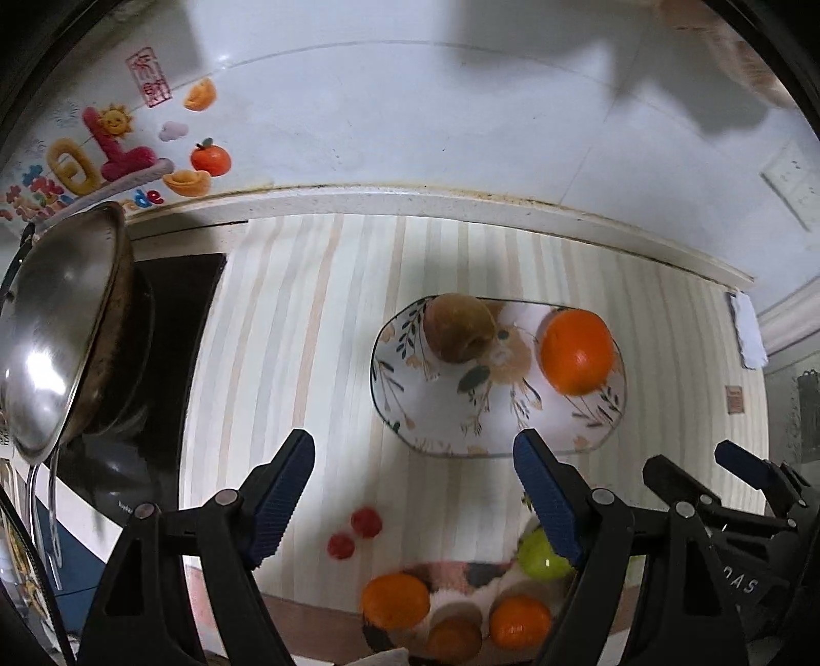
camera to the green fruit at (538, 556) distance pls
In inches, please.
8.7 inches
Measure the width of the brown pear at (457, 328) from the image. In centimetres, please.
6.8 centimetres
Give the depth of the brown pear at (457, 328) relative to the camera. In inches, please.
10.4 inches
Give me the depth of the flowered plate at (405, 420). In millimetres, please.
285 millimetres
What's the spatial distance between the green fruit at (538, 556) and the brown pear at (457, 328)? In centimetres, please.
22.3 centimetres
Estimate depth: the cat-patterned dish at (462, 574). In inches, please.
9.9 inches
